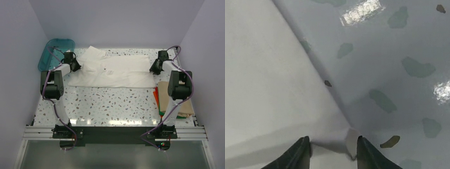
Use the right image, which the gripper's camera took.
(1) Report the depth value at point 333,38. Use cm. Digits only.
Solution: 14.6
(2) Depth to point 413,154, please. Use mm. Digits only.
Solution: 156
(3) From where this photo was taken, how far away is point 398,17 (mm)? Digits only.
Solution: 135
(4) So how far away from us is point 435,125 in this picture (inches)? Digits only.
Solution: 5.8
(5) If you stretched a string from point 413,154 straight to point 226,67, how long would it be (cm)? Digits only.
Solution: 13.3
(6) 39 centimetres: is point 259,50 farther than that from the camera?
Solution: no
